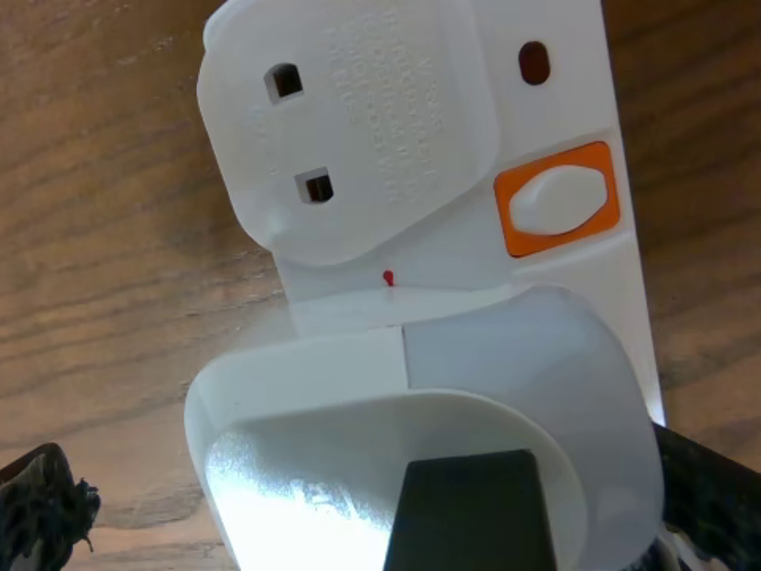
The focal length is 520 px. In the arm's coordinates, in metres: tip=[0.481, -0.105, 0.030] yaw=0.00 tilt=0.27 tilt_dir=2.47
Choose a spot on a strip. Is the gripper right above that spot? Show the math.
Strip: pixel (533, 124)
Going straight down, the gripper lands at: (311, 472)
Offset right in the picture ≈ 0.034 m
Offset up in the picture ≈ 0.061 m
Picture right, in the arm's axes = (cos(yaw), sin(yaw)) = (cos(0.00), sin(0.00)) = (1.000, 0.000)
Picture up, in the arm's axes = (-sin(yaw), cos(yaw)) = (0.000, 1.000)
Move = offset right * picture right + offset up * picture up = 0.034 * (1.000, 0.000) + 0.061 * (0.000, 1.000) = (0.034, 0.061) m
New position = tip + move = (0.481, -0.105) + (0.034, 0.061) = (0.515, -0.044) m
Length of the move = sqrt(0.034^2 + 0.061^2) = 0.070 m
Lined up (within 0.02 m)? 0.070 >= 0.02, so no
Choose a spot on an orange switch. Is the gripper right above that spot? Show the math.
Orange switch: pixel (555, 200)
Going straight down, the gripper lands at: (311, 472)
Offset right in the picture ≈ 0.039 m
Offset up in the picture ≈ 0.049 m
Picture right, in the arm's axes = (cos(yaw), sin(yaw)) = (cos(0.00), sin(0.00)) = (1.000, 0.000)
Picture up, in the arm's axes = (-sin(yaw), cos(yaw)) = (0.000, 1.000)
Move = offset right * picture right + offset up * picture up = 0.039 * (1.000, 0.000) + 0.049 * (0.000, 1.000) = (0.039, 0.049) m
New position = tip + move = (0.481, -0.105) + (0.039, 0.049) = (0.520, -0.056) m
Length of the move = sqrt(0.039^2 + 0.049^2) = 0.063 m
Lined up (within 0.02 m)? 0.063 >= 0.02, so no
